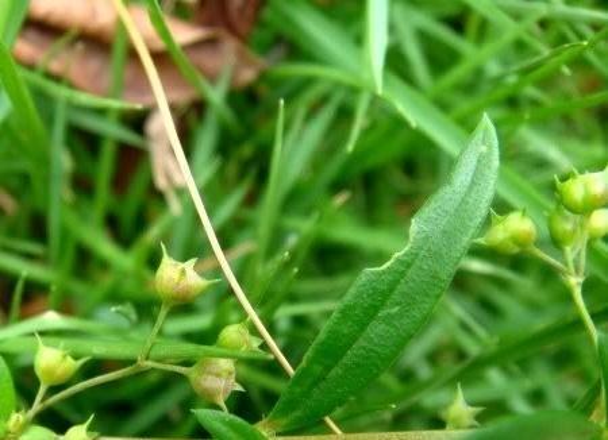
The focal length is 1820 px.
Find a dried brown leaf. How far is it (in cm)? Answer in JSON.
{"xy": [138, 91], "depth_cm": 12.4}
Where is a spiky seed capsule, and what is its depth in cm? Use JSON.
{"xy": [179, 280], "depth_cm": 8.9}
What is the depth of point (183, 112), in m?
0.128
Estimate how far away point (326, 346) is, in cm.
9.0
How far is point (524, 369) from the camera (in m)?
0.132
